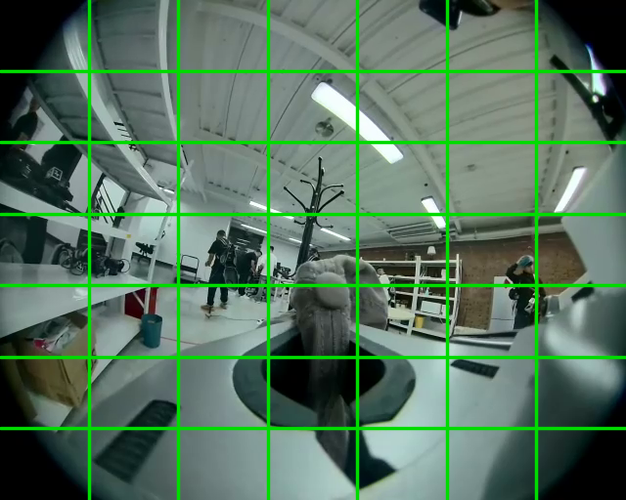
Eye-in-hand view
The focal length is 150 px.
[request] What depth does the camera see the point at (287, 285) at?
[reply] ~3.41 m
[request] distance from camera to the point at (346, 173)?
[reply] ~2.31 m
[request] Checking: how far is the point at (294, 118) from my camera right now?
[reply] ~1.44 m
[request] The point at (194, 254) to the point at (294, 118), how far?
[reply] ~4.21 m
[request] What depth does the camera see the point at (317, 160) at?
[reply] ~2.16 m
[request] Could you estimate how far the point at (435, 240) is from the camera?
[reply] ~3.25 m
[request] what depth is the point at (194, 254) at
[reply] ~3.52 m
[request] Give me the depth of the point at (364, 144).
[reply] ~1.65 m
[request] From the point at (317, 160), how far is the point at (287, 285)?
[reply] ~2.72 m
